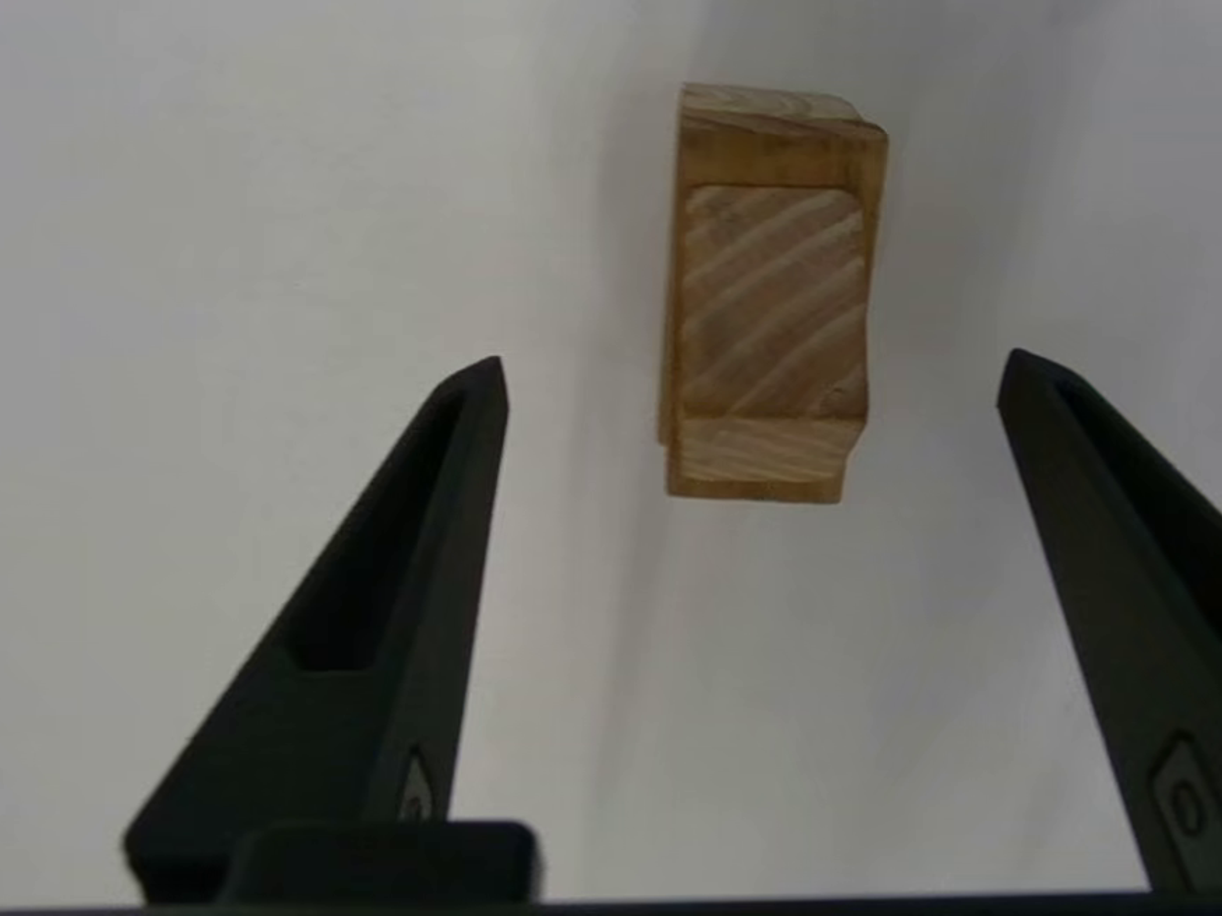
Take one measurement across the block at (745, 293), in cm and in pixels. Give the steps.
True size ≈ 2.9 cm
Opposite edges: (670, 288), (866, 301)
Apparent size = √((866 - 670)² + (301 - 288)²) = 196 px
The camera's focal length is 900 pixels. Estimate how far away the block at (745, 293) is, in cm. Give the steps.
Distance = focal length × true size / apparent size = 900 × 2.9 / 196 = 13.3 cm
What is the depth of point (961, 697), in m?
0.23
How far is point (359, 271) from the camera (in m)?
0.18
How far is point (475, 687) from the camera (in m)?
0.23
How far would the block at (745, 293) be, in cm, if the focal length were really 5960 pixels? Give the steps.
Distance = focal length × true size / apparent size = 5960 × 2.9 / 196 = 88.2 cm
